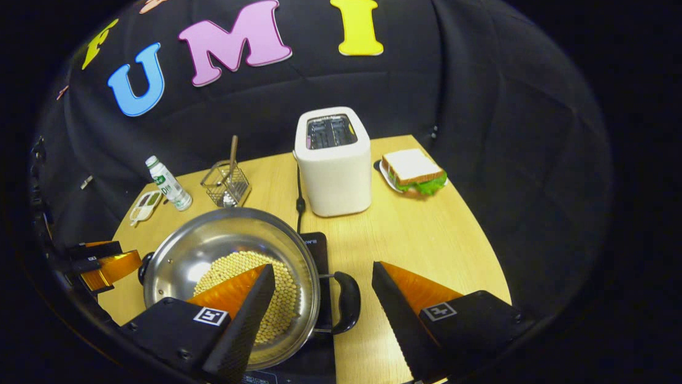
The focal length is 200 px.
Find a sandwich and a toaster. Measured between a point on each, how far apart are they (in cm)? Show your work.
Sandwich: at (413, 171), depth ~ 37.4 cm
Toaster: at (332, 161), depth ~ 29.5 cm
Difference across the image ~ 17.4 cm
Depth difference = 37.4 - 29.5 = 7.9 cm
Straight-line distance = sqrt(difference across the image**2 + depth difference**2) = sqrt(17.4**2 + 7.9**2) = 19.1 cm
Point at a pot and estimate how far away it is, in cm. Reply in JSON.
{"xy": [197, 255], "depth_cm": 26.9}
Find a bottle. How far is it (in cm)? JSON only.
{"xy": [167, 184], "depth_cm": 44.3}
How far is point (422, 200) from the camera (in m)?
0.369
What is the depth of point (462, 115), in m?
0.620
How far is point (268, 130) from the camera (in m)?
0.719
